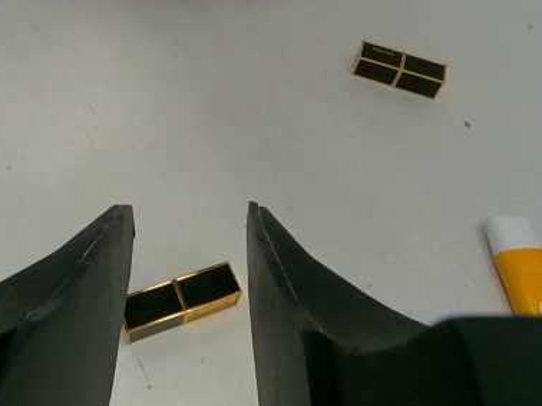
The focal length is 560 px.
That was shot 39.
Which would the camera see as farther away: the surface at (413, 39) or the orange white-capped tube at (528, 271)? the surface at (413, 39)
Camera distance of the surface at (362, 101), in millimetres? approx. 478 mm
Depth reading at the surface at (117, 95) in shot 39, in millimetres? approx. 436 mm
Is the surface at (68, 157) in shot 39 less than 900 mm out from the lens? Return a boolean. true
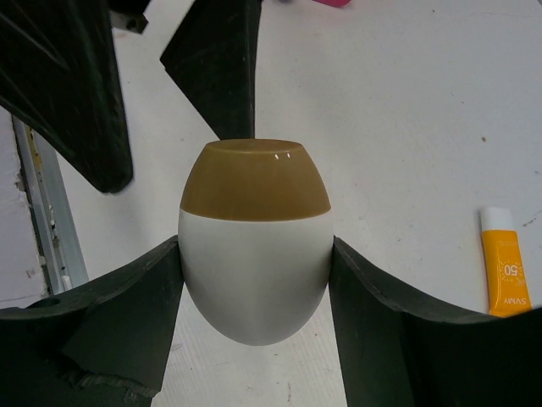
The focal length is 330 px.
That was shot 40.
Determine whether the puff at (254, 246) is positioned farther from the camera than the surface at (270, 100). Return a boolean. false
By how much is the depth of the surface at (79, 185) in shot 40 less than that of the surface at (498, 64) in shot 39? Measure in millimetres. 178 mm
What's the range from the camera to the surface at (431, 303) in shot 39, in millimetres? approx. 394 mm
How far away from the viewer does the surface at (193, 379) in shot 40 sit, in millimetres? approx. 303 mm
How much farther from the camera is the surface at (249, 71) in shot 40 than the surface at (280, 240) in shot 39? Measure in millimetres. 49 mm
